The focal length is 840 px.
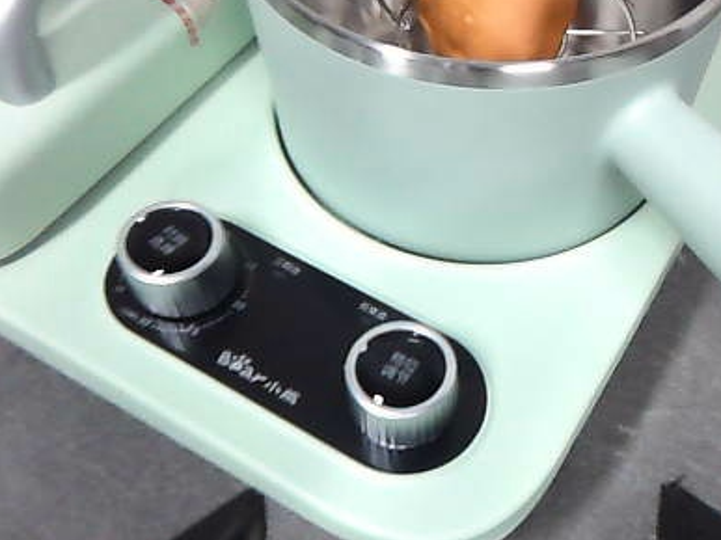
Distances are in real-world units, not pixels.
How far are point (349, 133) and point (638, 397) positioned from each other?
15.3 centimetres

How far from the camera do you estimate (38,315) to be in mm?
284

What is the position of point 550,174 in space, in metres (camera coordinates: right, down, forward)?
(0.057, -0.029, 0.248)

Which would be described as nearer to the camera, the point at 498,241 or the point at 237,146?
the point at 498,241

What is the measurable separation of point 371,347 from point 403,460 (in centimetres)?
3.5

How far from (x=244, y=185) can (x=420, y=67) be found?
0.108m

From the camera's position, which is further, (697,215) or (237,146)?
(237,146)

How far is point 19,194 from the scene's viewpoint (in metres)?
0.285

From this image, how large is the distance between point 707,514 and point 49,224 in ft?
0.814

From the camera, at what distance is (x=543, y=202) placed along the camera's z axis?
25.9cm

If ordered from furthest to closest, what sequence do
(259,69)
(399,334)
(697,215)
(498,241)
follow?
(259,69) → (498,241) → (399,334) → (697,215)

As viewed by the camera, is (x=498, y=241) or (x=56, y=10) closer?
(x=498, y=241)

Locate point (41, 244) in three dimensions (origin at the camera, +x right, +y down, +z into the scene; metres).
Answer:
(-0.106, -0.008, 0.298)

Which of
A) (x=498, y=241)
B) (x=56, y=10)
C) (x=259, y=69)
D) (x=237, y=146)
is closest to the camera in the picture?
(x=498, y=241)

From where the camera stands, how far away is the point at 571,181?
0.252m

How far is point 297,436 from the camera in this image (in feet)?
0.827

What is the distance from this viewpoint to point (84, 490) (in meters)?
0.308

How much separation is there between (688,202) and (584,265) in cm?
6.4

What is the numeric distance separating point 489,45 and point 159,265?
0.400ft

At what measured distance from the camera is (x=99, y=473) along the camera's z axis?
0.311m

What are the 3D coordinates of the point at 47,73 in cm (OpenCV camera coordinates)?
(-9.9, -6.3, 28.8)

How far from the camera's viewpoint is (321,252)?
29.3 centimetres

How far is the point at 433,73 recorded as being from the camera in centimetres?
22.2
